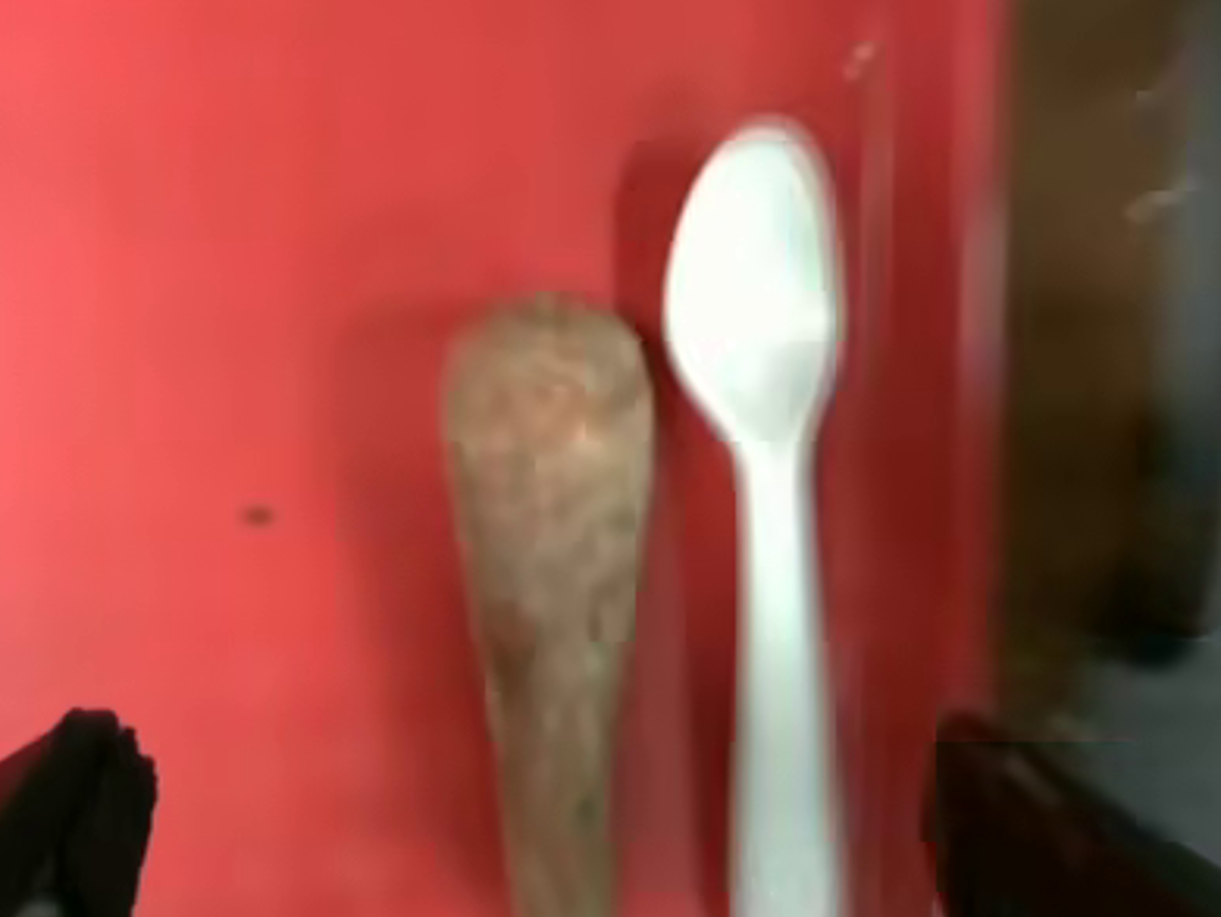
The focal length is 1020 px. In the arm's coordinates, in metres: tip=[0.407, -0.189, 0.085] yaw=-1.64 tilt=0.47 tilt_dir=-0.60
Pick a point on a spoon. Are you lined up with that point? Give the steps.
Spoon: pixel (771, 467)
Spot straight below the gripper: (406, 569)
Gap right in the picture ≈ 0.066 m
Gap up in the picture ≈ 0.019 m
Picture right, in the arm's axes = (cos(yaw), sin(yaw)) = (cos(-1.64), sin(-1.64)) = (-0.069, -0.998)
Picture up, in the arm's axes = (-sin(yaw), cos(yaw)) = (0.998, -0.069)
Move = gap right * picture right + gap up * picture up = 0.066 * (-0.069, -0.998) + 0.019 * (0.998, -0.069) = (0.014, -0.067) m
New position = tip + move = (0.407, -0.189) + (0.014, -0.067) = (0.421, -0.256) m
Length of the move = sqrt(0.014^2 + (-0.067)^2) = 0.068 m
Lined up (within 0.02 m)? 0.068 >= 0.02, so no
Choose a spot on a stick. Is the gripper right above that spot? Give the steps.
Stick: pixel (552, 564)
Spot straight below the gripper: (406, 569)
Gap right in the picture ≈ 0.021 m
Gap up in the picture ≈ 0.005 m
Picture right, in the arm's axes = (cos(yaw), sin(yaw)) = (cos(-1.64), sin(-1.64)) = (-0.069, -0.998)
Picture up, in the arm's axes = (-sin(yaw), cos(yaw)) = (0.998, -0.069)
Move = gap right * picture right + gap up * picture up = 0.021 * (-0.069, -0.998) + 0.005 * (0.998, -0.069) = (0.004, -0.021) m
New position = tip + move = (0.407, -0.189) + (0.004, -0.021) = (0.411, -0.210) m
Length of the move = sqrt(0.004^2 + (-0.021)^2) = 0.021 m
Lined up (within 0.02 m)? 0.021 >= 0.02, so no
